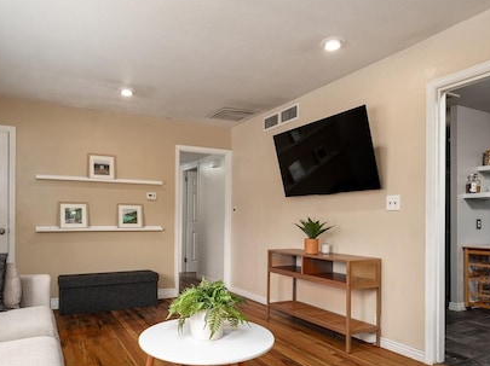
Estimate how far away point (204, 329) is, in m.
1.772
